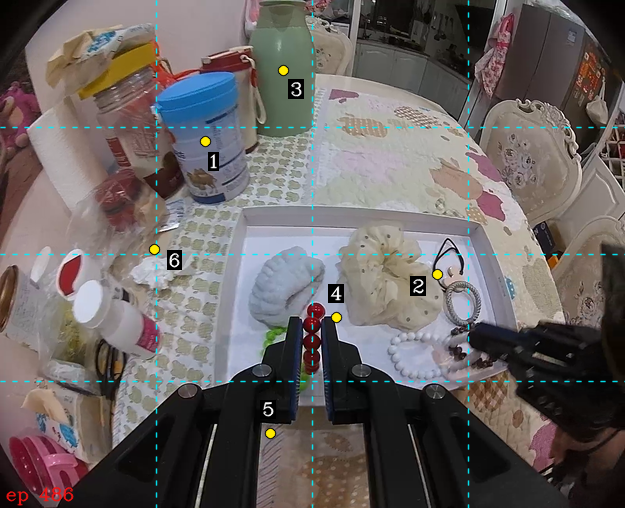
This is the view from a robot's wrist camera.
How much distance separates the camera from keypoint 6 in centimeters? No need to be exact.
28cm.

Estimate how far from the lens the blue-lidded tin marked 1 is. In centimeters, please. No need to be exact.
24cm.

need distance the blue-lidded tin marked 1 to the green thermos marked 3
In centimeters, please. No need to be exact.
21cm.

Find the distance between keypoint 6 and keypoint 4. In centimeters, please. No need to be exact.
26cm.

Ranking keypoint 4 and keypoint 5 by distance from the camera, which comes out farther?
Keypoint 4.

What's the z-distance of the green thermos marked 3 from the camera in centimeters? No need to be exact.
31cm.

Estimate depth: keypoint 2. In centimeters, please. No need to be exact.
28cm.

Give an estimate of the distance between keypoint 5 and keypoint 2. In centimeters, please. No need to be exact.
26cm.

